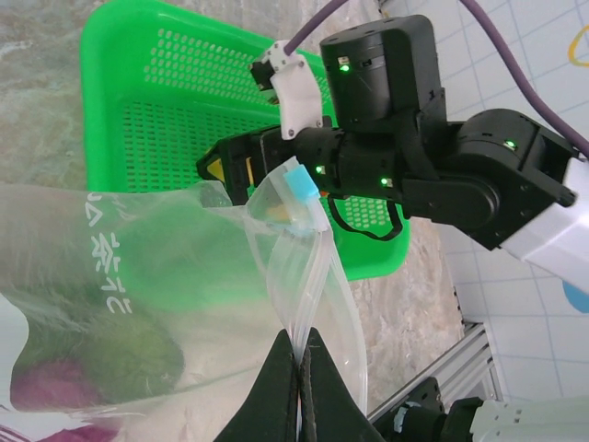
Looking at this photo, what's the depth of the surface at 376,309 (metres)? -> 0.555 m
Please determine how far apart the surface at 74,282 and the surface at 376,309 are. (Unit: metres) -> 0.421 m
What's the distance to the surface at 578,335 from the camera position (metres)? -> 0.622 m
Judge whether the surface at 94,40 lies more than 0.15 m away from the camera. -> Yes
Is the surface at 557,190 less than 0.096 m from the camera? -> No
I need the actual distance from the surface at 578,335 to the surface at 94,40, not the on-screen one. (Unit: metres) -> 0.811 m
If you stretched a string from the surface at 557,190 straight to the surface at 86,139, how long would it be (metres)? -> 0.305 m
